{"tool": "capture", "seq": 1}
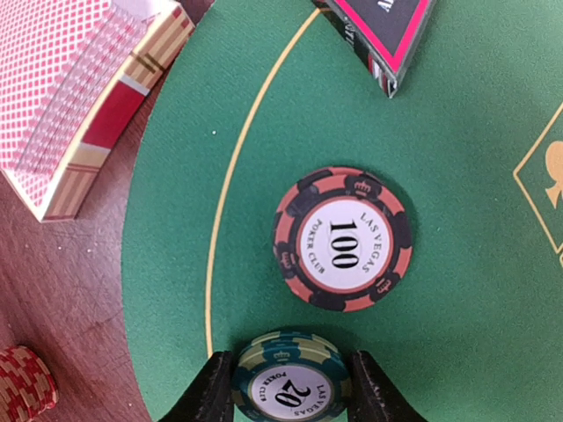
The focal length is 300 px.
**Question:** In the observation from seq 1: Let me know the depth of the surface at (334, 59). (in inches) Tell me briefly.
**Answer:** Approximately 3.6 inches.

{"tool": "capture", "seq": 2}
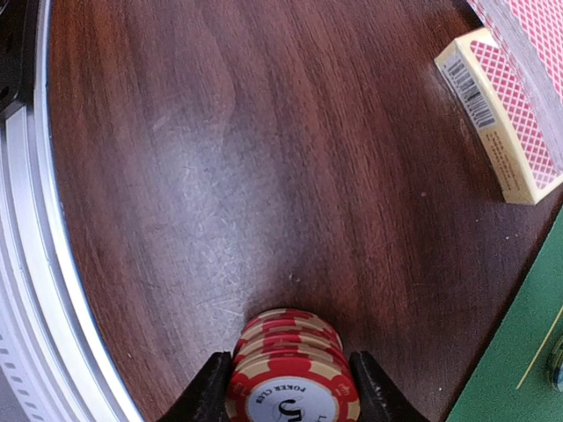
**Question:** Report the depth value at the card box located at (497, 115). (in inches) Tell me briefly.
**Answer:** Around 3.2 inches.

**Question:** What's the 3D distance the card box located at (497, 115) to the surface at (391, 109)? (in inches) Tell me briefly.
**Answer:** Straight line: 1.5 inches.

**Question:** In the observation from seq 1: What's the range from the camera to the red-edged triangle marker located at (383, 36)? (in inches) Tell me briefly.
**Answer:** That's 3.1 inches.

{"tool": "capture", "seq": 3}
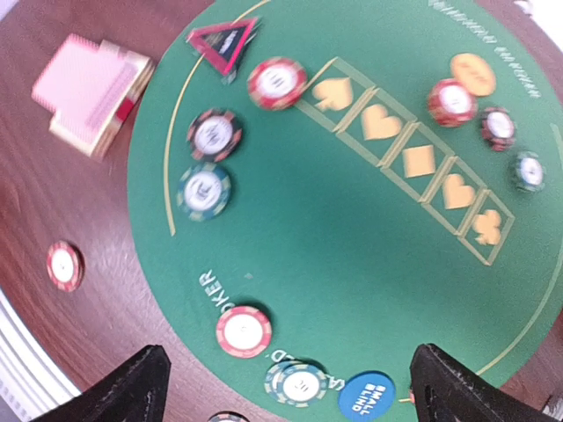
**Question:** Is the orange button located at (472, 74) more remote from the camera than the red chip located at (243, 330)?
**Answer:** Yes.

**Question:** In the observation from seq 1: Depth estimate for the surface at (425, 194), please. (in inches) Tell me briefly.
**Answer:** It's 3.5 inches away.

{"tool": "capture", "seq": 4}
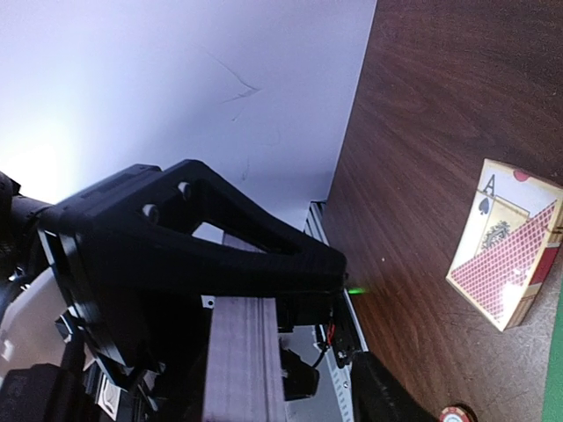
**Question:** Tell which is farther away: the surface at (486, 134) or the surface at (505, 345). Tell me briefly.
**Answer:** Looks like the surface at (486, 134).

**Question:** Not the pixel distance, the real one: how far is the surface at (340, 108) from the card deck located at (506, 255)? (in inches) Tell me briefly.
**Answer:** approx 15.0 inches

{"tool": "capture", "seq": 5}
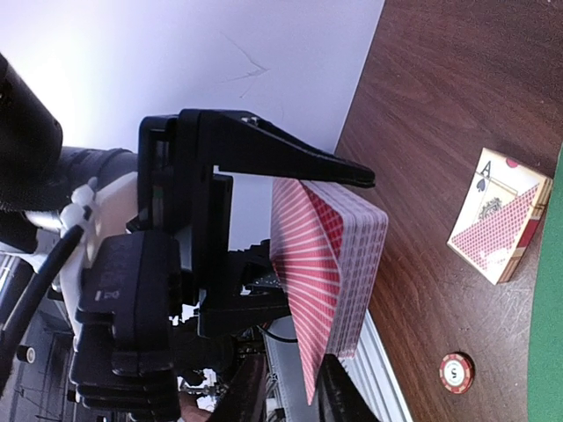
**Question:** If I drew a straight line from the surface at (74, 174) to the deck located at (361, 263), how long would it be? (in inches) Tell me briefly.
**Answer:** Around 5.6 inches.

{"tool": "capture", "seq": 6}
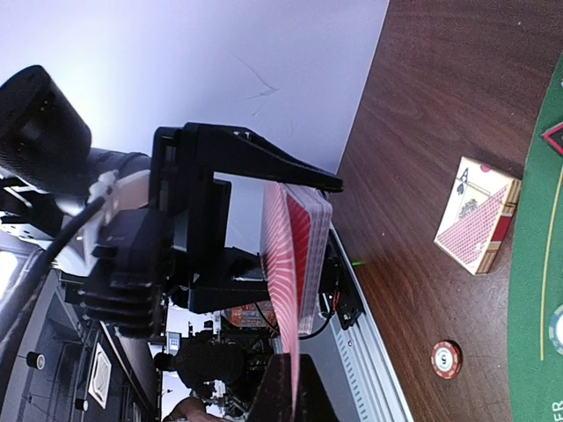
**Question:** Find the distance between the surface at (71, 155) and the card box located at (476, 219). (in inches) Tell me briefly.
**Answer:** Looks like 12.1 inches.

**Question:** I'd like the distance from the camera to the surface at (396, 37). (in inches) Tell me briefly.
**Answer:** It's about 15.0 inches away.

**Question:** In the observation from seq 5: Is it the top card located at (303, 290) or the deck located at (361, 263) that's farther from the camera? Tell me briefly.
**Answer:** The top card.

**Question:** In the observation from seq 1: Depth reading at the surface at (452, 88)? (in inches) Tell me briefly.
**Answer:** The depth is 3.5 inches.

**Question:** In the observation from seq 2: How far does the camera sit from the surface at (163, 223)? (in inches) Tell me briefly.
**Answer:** The camera is 4.4 inches from the surface at (163, 223).

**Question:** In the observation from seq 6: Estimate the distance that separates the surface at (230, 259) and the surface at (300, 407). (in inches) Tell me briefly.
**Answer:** Around 5.8 inches, point to point.

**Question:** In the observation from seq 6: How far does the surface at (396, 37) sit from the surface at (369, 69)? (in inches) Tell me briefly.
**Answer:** They're about 3.4 inches apart.

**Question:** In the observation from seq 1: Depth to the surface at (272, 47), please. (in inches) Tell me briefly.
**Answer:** Its depth is about 3.6 inches.

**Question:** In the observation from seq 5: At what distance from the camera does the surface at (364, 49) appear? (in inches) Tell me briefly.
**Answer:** 17.5 inches or so.

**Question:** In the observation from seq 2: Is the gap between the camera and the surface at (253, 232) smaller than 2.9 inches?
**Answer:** No.

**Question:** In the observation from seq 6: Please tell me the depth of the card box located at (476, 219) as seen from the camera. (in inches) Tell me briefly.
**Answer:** Close to 8.9 inches.

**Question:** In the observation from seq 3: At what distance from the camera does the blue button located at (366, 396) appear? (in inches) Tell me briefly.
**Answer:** Estimated at 8.1 inches.

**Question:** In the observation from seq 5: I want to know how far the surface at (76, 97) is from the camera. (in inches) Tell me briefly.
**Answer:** Its depth is about 16.7 inches.

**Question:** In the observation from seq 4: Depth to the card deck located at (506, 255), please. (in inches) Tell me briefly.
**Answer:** Roughly 5.6 inches from the viewpoint.

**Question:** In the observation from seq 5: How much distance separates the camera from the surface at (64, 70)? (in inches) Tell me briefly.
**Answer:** That's 15.2 inches.

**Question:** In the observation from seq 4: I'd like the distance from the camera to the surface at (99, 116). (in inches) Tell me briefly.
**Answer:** It's 17.2 inches away.

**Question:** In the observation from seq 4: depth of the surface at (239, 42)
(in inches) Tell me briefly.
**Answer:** 15.8 inches from the camera.

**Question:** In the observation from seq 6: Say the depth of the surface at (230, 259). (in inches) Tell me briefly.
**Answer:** Estimated at 7.9 inches.

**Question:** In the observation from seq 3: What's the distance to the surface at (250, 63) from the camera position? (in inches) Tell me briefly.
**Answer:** The surface at (250, 63) sits about 9.2 inches away.

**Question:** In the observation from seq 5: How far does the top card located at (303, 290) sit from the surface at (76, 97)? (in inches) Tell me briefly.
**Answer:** 21.5 inches or so.

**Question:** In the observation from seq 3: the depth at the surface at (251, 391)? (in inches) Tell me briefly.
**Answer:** Its depth is about 8.1 inches.

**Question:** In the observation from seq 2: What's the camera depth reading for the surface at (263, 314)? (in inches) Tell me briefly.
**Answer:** The surface at (263, 314) sits about 4.2 inches away.

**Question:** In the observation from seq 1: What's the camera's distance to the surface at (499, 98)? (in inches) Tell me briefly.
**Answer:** The depth is 3.4 inches.

